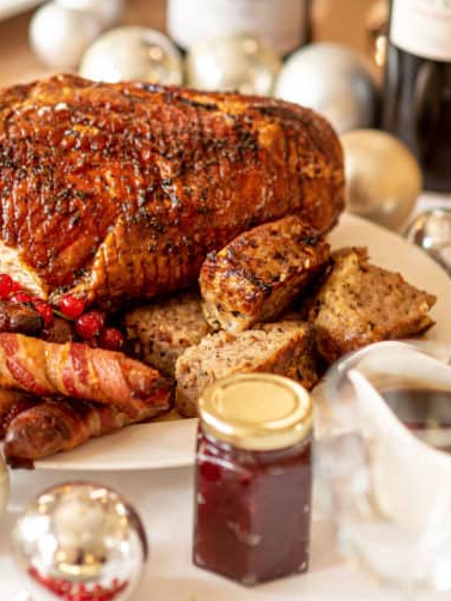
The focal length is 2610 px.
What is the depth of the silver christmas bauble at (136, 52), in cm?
136.0
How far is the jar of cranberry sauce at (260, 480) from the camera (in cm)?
99.3
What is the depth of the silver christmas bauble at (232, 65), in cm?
135.6
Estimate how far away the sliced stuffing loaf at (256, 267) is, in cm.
109.4
